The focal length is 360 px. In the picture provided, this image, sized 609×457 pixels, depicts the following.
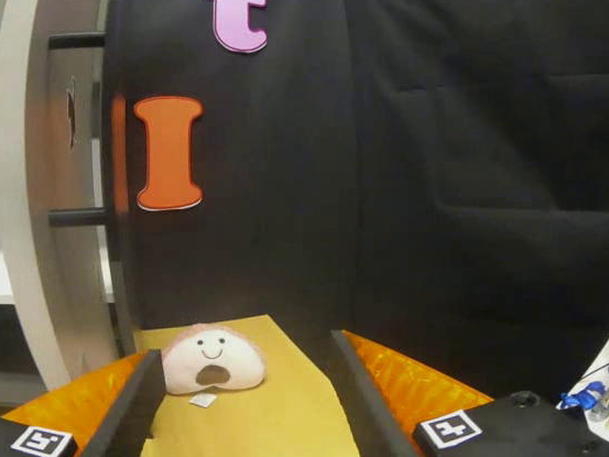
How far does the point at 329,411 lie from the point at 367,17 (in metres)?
1.256

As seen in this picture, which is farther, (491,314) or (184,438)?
(491,314)

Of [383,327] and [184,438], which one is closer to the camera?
[184,438]

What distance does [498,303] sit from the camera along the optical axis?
0.814 meters

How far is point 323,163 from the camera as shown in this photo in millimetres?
1047

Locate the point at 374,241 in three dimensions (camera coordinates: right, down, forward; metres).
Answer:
(0.225, 0.050, 1.104)

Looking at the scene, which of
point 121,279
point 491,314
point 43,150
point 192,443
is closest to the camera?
point 43,150

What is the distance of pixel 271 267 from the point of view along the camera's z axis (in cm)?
104.7

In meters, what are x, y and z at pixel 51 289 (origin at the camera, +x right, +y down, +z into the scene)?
(-0.117, 0.036, 0.133)

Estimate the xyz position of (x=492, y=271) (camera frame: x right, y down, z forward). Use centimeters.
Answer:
(49.7, 13.5, 82.4)

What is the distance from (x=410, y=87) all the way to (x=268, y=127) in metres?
0.441

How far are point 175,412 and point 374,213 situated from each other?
2.722 ft

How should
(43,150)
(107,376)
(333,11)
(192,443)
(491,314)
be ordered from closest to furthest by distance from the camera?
1. (107,376)
2. (43,150)
3. (192,443)
4. (491,314)
5. (333,11)

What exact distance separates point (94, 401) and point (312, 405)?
685mm

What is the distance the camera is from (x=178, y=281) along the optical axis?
0.932 meters

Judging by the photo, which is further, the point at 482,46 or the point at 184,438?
the point at 482,46

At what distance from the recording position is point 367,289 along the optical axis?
3.762ft

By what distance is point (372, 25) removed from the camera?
950mm

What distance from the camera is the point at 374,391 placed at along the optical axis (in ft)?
0.348

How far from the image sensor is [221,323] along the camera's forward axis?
100.9 cm

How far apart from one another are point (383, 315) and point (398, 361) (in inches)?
41.24

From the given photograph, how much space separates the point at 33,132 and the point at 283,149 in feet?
2.947

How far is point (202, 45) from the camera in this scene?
31.96 inches
